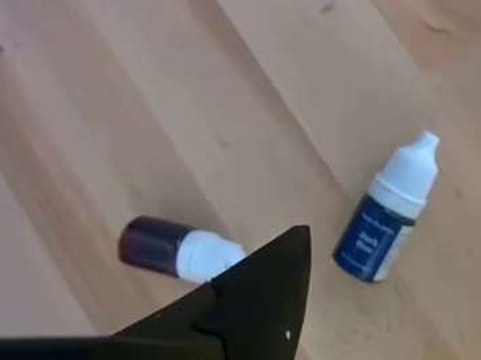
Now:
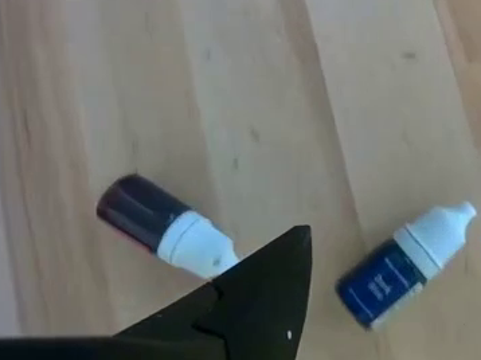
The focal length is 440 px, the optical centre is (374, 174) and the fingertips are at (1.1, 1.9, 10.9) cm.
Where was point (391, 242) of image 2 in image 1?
[366, 198]
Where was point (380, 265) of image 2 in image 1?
[361, 223]
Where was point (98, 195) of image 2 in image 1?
[116, 242]
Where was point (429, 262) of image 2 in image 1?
[407, 204]
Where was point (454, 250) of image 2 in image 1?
[431, 181]
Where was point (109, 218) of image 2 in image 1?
[132, 260]
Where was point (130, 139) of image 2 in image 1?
[131, 189]
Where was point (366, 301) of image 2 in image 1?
[359, 259]
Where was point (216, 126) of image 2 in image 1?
[190, 150]
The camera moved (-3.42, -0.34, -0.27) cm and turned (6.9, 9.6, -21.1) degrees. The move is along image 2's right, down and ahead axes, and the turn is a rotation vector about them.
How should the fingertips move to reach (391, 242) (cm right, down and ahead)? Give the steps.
Match in image 1: (366, 198)
Lens distortion: small
Without the rotation = (366, 198) rotated by (-6.9, -9.6, 21.1) degrees = (274, 233)
Parallax in x = 274 - 391 = -117 px
Pixels from centre = 274 - 374 = -100 px
Depth = (focal length * move right - pixels from centre * move ahead) / parallax = (440 * (-3.42) - (-100) * (-0.27)) / (-117) = (-1504.8 - 27) / (-117) = -1531.8 / (-117) = 13.1 cm
Right of the camera = (x - centre x) * depth / focal length = (391 - 374) * 13.1 / 440 = 0.5 cm
Down from the camera = (y - centre y) * depth / focal length = (242 - 174) * 13.1 / 440 = 2.0 cm
From the fingertips = (right, down, depth) - fingertips = (0.5, 2.0, 13.1) - (1.1, 1.9, 10.9) = (-0.6, 0.1, 2.2) cm
Between the fingers? no
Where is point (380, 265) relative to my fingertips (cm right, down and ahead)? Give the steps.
Match in image 1: (361, 223)
Lens distortion: small
Without the rotation = (361, 223) rotated by (-6.9, -9.6, 21.1) degrees = (259, 256)
Parallax in x = 259 - 380 = -121 px
Pixels from centre = 259 - 374 = -115 px
Depth = (focal length * move right - pixels from centre * move ahead) / parallax = (440 * (-3.42) - (-115) * (-0.27)) / (-121) = (-1504.8 - 31.05) / (-121) = -1535.85 / (-121) = 12.7 cm
Right of the camera = (x - centre x) * depth / focal length = (380 - 374) * 12.7 / 440 = 0.2 cm
Down from the camera = (y - centre y) * depth / focal length = (265 - 174) * 12.7 / 440 = 2.6 cm
From the fingertips = (right, down, depth) - fingertips = (0.2, 2.6, 12.7) - (1.1, 1.9, 10.9) = (-0.9, 0.7, 1.8) cm
Between the fingers? maybe
